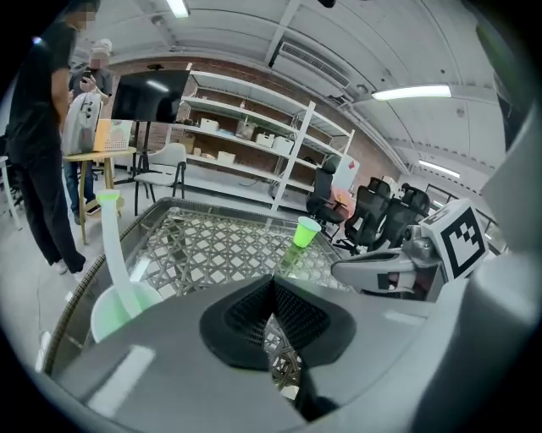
Q: Is point (240,111) nearer to the point the photo was taken from than point (330,207)?
A: Yes.
Q: Is point (165,261) nearer to the point the photo was taken from than point (303,167)?
A: Yes.
Q: What's the distance to point (241,187) from the camera position? Round it. Don't use digits.
A: Eight feet.
Q: What is the distance between the camera and point (316,161)? Round it. Don't use digits.
A: Nine feet.
Q: Find the depth of point (244,173). Round it. Don't use digits.
A: Eight feet.
Q: Estimate, in the real 3D scene, the distance from point (240,111) to point (303,167). Round it. Don't use digits.
A: Six feet.
